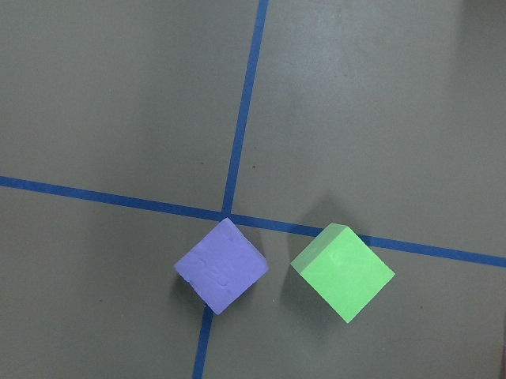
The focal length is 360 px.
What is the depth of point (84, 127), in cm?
38.0
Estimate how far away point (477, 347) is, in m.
0.38
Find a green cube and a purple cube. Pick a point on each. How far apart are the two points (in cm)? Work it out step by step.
Green cube: pixel (336, 264), depth ≈ 31.8 cm
Purple cube: pixel (224, 264), depth ≈ 31.9 cm
Difference across the image ≈ 9.8 cm
Depth difference = 31.9 - 31.8 = 0.1 cm
Straight-line distance = √(difference across the image² + depth difference²) = √(9.8² + 0.1²) = 9.8 cm
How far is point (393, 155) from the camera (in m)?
0.38
